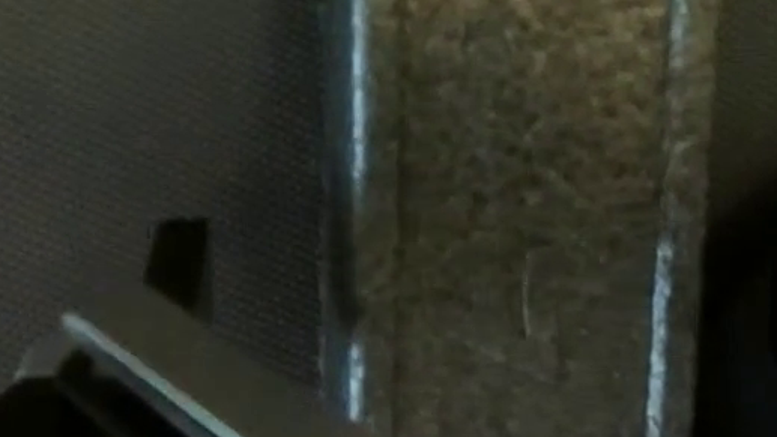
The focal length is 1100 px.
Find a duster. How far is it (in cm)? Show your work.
Location: (529, 59)
Opposite edges: (330, 60), (715, 74)
Size in pixels = √((715 - 330)² + (74 - 60)²) = 385 px
Physical size ≈ 4.9 cm
Distance from the camera = focal length × physical size / size in pixels = 1100 × 4.9 / 385 = 14.0 cm
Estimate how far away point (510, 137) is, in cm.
14.3
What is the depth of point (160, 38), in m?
0.158
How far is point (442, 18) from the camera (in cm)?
13.9
